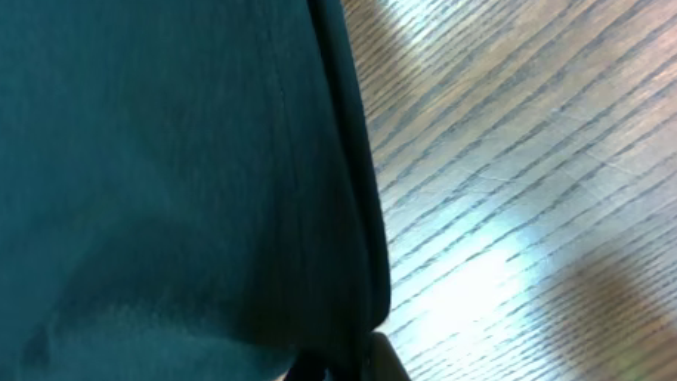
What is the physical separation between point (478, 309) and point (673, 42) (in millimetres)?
133

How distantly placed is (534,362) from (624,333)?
0.042 meters

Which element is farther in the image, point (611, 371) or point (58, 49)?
point (611, 371)

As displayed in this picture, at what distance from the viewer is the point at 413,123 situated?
19.6 cm

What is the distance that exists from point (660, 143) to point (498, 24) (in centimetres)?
7.9

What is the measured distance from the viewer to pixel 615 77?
0.583 ft

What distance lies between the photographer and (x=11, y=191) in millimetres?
212

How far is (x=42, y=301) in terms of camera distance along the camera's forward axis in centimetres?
23.1

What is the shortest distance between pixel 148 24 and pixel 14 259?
0.130 metres

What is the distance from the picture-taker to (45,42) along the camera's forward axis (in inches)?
7.40

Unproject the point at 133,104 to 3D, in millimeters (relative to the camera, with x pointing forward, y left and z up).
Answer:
(193, 82, 35)

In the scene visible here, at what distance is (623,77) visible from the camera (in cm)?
17.7

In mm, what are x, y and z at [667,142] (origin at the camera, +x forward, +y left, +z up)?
(183, -128, 19)

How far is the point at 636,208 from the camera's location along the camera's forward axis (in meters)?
0.193

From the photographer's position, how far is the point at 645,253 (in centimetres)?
19.9

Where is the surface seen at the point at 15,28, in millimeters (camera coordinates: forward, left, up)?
(187, 126, 63)

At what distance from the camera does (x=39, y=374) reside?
0.797 ft

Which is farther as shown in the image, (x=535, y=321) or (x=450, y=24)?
(x=535, y=321)

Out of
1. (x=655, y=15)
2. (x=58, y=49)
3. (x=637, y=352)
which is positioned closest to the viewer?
(x=655, y=15)

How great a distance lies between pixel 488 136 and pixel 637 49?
6.2 centimetres

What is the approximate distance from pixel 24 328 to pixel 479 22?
25.2 cm

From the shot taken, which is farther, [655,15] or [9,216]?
[9,216]

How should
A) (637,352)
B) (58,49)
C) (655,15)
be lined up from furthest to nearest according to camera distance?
(637,352), (58,49), (655,15)
